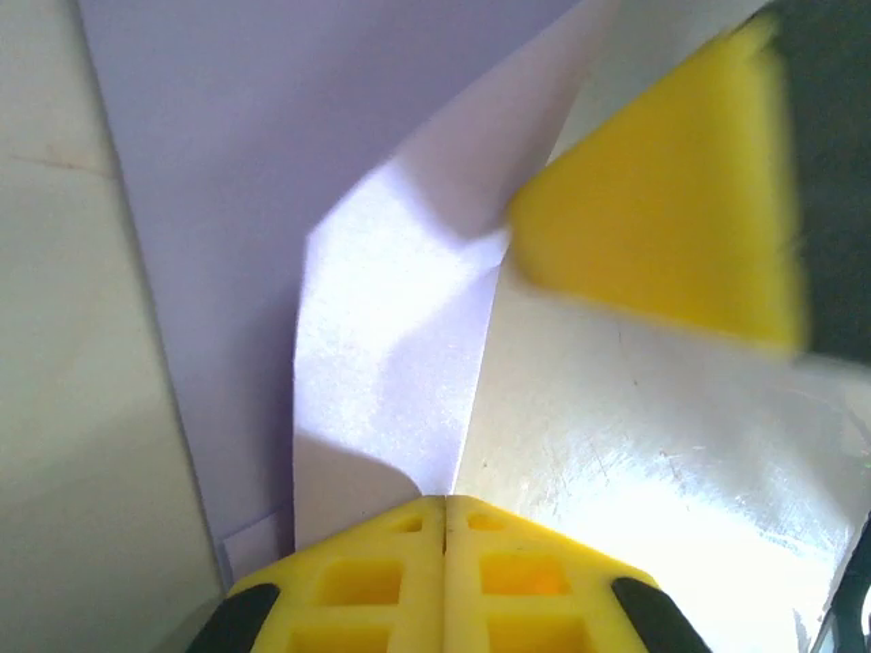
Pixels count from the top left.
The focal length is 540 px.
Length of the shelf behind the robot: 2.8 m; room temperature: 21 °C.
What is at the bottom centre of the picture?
It is a pair of yellow gripper fingers with openings in them.
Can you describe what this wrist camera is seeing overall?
A sheet of pale purple paper with a folded edge lies on a light, scuffed surface. Yellow gripper fingers come in from the bottom, and another yellow piece with a dark base reaches in blurrily from the right. Bright light glares off the surface at the lower right.
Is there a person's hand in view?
No, there isn't.
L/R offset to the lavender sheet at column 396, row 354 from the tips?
0.8 cm left
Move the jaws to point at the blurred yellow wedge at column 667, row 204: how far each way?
2.4 cm right, 5.9 cm up
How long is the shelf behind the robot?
2.8 m
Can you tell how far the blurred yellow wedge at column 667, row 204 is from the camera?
5.8 cm
